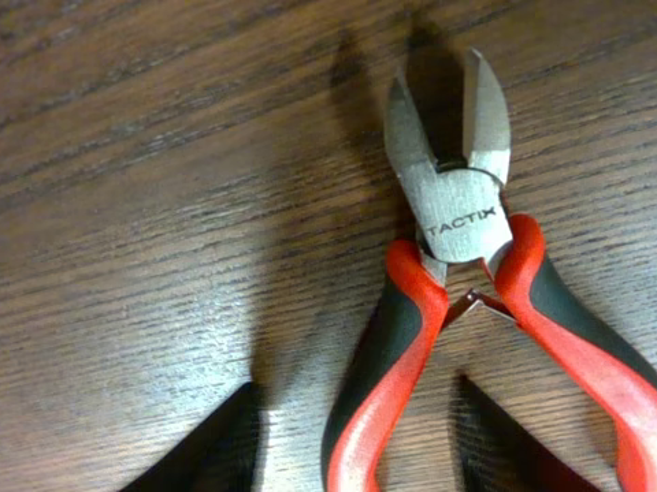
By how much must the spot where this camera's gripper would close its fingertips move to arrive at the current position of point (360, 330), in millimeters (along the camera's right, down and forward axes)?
(0, -17, -7)

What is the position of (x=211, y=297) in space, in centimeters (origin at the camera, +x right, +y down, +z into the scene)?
(-2.2, 1.0, 8.8)

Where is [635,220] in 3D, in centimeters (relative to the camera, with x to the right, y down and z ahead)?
(5.2, -0.4, 7.2)

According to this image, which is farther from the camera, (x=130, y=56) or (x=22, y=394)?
(x=22, y=394)

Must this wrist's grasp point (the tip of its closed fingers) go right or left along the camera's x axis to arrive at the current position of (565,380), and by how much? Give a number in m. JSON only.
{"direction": "right", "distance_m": 0.044}

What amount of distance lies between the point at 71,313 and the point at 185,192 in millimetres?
39

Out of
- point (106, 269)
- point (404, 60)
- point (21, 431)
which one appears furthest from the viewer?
point (21, 431)

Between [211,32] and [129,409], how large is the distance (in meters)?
0.09

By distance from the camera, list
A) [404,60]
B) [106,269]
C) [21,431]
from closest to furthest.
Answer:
1. [404,60]
2. [106,269]
3. [21,431]

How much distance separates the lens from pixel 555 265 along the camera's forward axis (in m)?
0.08

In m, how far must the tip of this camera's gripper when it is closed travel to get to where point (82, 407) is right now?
0.07

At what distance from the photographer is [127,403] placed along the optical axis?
105 millimetres

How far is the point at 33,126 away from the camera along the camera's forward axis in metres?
0.08

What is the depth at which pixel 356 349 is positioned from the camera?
0.09 metres

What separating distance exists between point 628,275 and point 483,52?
49mm

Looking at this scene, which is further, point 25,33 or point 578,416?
point 578,416

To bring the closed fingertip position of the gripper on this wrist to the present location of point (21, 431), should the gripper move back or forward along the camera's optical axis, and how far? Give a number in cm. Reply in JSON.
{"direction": "forward", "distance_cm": 1.9}

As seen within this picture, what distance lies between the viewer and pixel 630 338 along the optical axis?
0.08 meters

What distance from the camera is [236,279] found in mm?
86

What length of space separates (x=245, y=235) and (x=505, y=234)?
0.04 meters

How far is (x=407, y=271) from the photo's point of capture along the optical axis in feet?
0.23

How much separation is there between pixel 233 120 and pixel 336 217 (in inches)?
0.90

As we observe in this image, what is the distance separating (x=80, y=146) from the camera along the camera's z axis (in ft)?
0.25

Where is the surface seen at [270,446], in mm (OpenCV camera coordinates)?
(-14, 48, 108)

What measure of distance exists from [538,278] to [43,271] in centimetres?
9.0

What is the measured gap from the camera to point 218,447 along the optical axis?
68mm

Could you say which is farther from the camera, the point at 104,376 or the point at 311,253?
the point at 104,376
